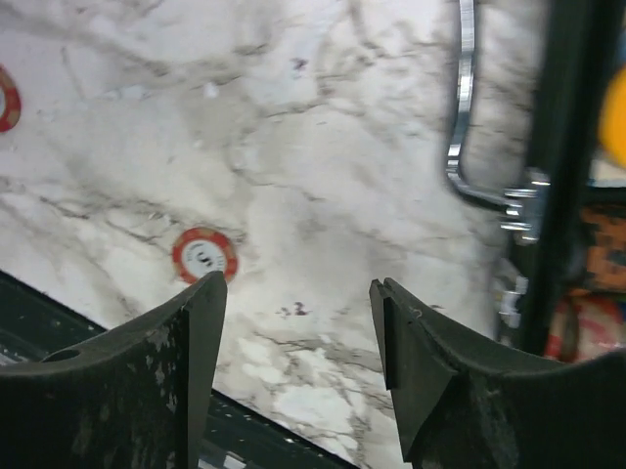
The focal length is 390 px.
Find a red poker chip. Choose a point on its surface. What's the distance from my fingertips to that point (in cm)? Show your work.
Where the fingertips would meet: pixel (300, 287), depth ≈ 14.9 cm
Red poker chip: pixel (202, 251), depth ≈ 22.6 cm
Ahead = object depth − fingertip depth = 22.6 − 14.9 = 7.7 cm
Right of the fingertips ≈ -6.1 cm
Down from the fingertips ≈ -1.1 cm
Straight-line distance = √(ahead² + right² + down²) = √(7.7² + (-6.1)² + (-1.1)²) = 9.9 cm
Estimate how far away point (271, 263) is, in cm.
22.5
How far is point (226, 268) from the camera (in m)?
0.228
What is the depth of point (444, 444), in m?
0.075
